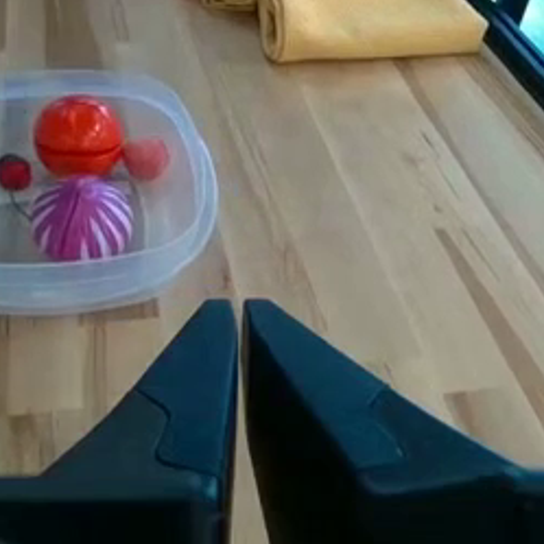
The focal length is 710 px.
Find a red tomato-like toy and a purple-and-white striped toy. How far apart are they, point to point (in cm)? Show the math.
Red tomato-like toy: pixel (81, 134), depth ~ 42.3 cm
Purple-and-white striped toy: pixel (84, 217), depth ~ 38.8 cm
Gap in the image plane ~ 4.9 cm
Depth gap = 42.3 - 38.8 = 3.5 cm
Total distance = sqrt(gap in the image plane**2 + depth gap**2) = sqrt(4.9**2 + 3.5**2) = 6.0 cm
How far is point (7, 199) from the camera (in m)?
0.440
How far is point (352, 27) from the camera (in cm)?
57.1
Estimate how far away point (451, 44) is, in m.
0.589
